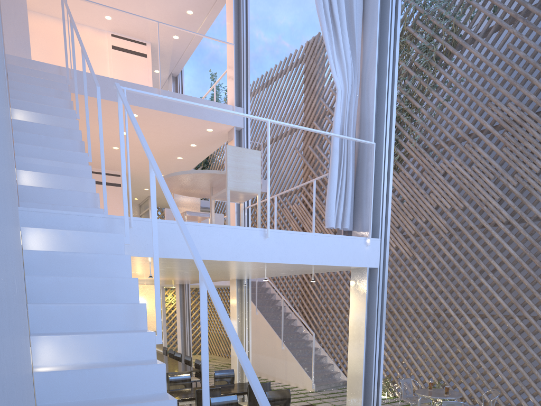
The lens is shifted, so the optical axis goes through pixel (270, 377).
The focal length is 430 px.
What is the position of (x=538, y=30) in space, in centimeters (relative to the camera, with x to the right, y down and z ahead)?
(200, -259, 324)

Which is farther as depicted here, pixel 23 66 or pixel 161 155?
pixel 161 155

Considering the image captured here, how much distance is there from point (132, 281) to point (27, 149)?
1.39 meters

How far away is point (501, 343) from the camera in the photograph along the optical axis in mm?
3709

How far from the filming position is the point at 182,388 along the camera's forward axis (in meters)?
3.55

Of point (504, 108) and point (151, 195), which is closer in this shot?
point (151, 195)

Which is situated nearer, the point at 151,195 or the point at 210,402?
the point at 151,195

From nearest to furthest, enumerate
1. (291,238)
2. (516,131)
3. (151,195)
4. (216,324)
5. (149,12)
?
(151,195) → (291,238) → (516,131) → (149,12) → (216,324)

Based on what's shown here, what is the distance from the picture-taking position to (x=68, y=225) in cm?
176

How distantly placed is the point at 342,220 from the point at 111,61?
3.69 m

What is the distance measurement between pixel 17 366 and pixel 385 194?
2.54m

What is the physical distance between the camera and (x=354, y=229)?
2.58 metres

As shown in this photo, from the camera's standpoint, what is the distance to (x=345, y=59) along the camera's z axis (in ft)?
7.76

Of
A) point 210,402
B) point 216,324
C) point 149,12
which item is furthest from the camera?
point 216,324

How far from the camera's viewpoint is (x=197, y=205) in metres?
3.07

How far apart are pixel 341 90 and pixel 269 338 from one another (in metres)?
3.39

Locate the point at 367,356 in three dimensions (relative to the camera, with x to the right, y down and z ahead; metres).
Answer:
(0.60, -0.14, 2.69)

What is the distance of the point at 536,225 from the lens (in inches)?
134

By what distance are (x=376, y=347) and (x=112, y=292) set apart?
1629 mm

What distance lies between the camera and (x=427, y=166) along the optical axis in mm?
4118

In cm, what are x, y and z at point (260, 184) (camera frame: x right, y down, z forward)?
(-5, -101, 227)

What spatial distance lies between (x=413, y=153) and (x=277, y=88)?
275cm

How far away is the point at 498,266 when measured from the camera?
12.0ft
